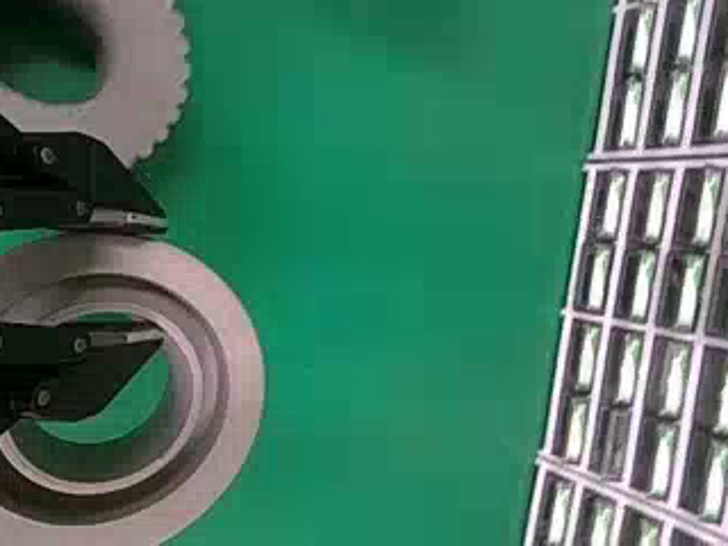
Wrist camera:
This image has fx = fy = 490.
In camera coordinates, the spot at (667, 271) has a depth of 46.2 cm.
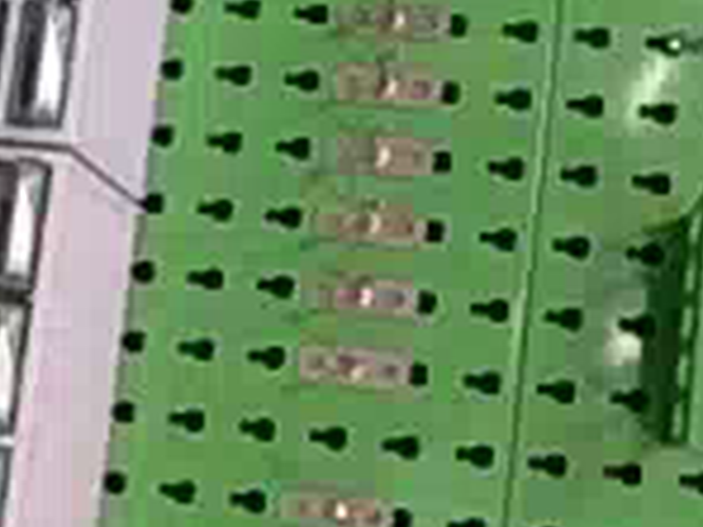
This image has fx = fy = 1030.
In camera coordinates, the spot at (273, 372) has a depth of 70.7 cm.
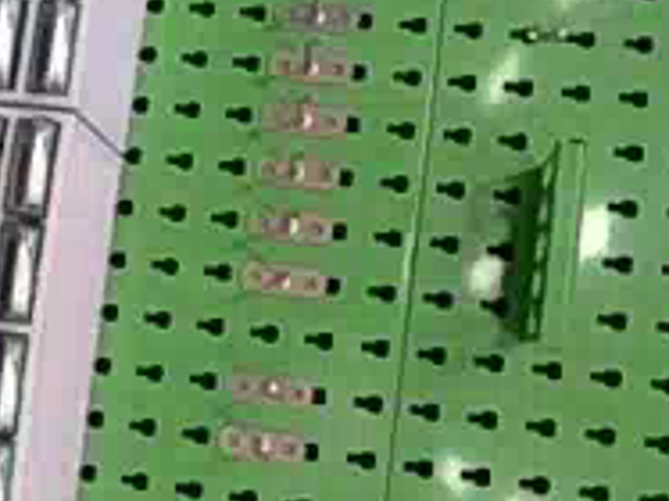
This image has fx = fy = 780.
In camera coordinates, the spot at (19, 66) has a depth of 56.4 cm.
